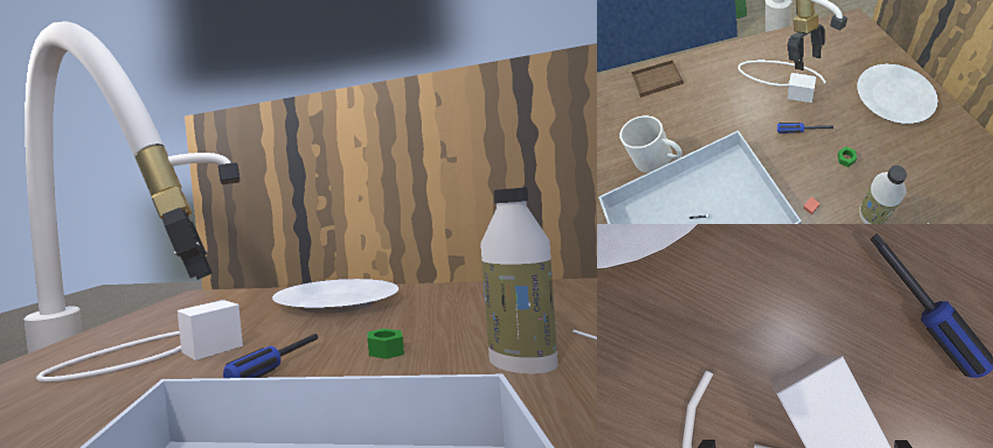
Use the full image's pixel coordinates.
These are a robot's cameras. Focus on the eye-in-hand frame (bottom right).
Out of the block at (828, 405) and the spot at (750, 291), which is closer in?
the block at (828, 405)
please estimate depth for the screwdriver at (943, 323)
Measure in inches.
8 in
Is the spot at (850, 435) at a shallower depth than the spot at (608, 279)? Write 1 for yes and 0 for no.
1
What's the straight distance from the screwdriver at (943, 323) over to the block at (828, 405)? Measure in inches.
5 in
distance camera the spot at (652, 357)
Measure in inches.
8 in
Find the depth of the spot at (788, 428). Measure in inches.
8 in
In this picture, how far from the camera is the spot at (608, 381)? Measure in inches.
8 in
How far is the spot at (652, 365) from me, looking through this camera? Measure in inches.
8 in
